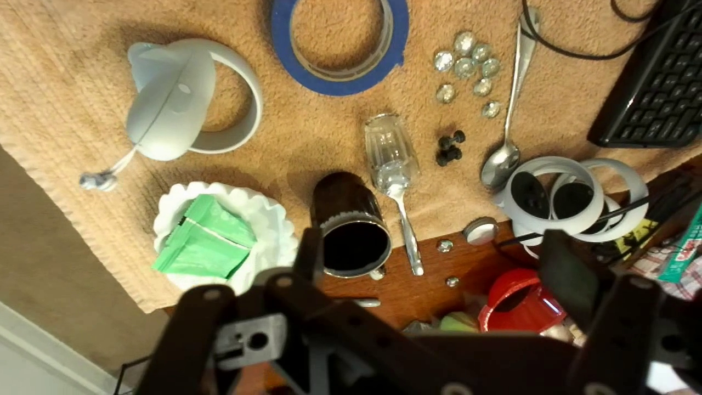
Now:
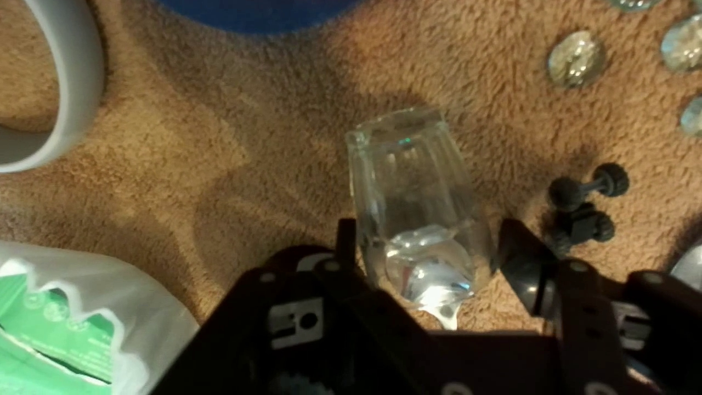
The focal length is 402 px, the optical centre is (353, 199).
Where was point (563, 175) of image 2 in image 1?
[443, 135]
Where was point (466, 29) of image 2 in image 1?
[408, 86]
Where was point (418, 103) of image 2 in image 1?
[389, 111]
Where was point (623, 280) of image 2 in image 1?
[466, 173]
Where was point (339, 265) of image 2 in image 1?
on the gripper
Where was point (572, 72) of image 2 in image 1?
[445, 98]
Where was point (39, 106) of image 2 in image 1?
[219, 120]
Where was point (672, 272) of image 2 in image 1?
[483, 170]
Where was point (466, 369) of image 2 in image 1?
on the gripper
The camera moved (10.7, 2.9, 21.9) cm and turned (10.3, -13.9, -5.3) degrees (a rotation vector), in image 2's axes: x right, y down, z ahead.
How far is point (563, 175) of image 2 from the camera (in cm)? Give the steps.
In image 1: (443, 135)
Lens distortion: small
With the camera's turn undone = (443, 135) rotated by (-10.3, 13.9, 5.3) degrees = (555, 220)
Parallax in y = 220 - 175 = 45 px
Pixels from centre = 220 - 199 = 21 px
Depth = (focal length × move down - pixels from centre × move ahead) / parallax = (402 × 2.9 - 21 × 21.9) / 45 = (1165.8 - 459.9) / 45 = 705.9 / 45 = 15.7 cm
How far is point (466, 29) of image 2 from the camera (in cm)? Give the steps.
In image 1: (408, 86)
Lens distortion: small
With the camera's turn undone = (408, 86) rotated by (-10.3, 13.9, 5.3) degrees = (517, 167)
Parallax in y = 167 - 29 = 138 px
Pixels from centre = 167 - 199 = -32 px
Depth = (focal length × move down - pixels from centre × move ahead) / parallax = (402 × 2.9 - (-32) × 21.9) / 138 = (1165.8 - (-700.8)) / 138 = 1866.6 / 138 = 13.5 cm
